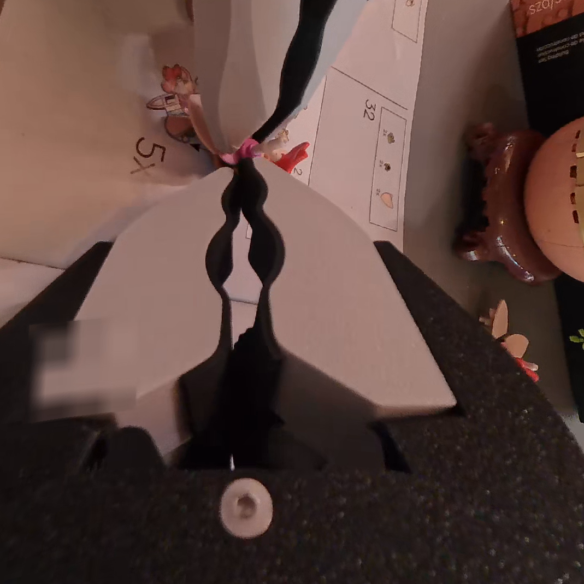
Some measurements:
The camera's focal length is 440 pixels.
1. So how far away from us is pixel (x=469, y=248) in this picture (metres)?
Roughly 0.221 m.
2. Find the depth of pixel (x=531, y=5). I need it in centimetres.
Its depth is about 24.7 cm.
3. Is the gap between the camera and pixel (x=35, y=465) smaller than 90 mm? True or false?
True
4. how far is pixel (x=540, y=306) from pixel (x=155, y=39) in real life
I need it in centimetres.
It comes to 26.1 cm.
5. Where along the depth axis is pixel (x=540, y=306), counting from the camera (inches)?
The camera is 11.2 in from pixel (x=540, y=306).
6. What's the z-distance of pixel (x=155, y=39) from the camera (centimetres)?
I'd say 12.6 cm.
